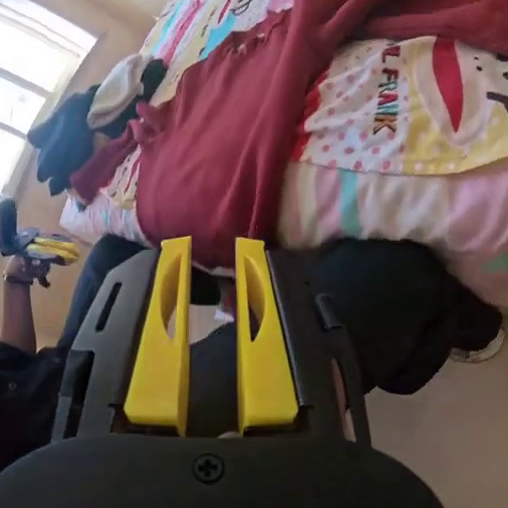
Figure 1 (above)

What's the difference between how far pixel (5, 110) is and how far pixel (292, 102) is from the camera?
1079 mm

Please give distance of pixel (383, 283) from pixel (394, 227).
58 mm

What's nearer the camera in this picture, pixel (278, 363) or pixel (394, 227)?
Pixel (278, 363)

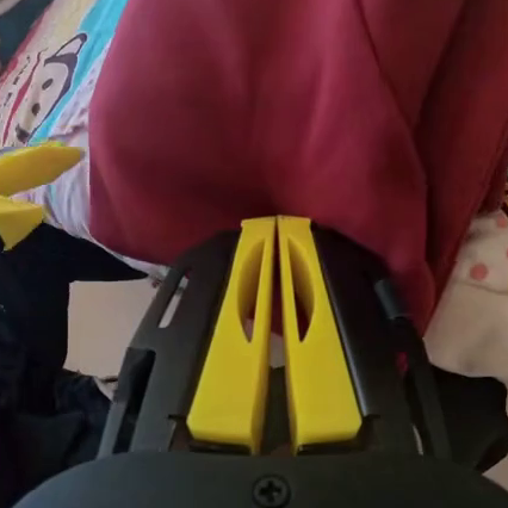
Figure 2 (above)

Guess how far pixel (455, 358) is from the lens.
178 mm

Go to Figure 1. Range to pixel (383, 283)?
274 mm

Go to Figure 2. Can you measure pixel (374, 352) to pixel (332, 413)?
18 mm

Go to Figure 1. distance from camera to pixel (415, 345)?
278 mm

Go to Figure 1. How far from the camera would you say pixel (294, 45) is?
353 mm

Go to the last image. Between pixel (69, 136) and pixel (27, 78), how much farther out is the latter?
147 mm

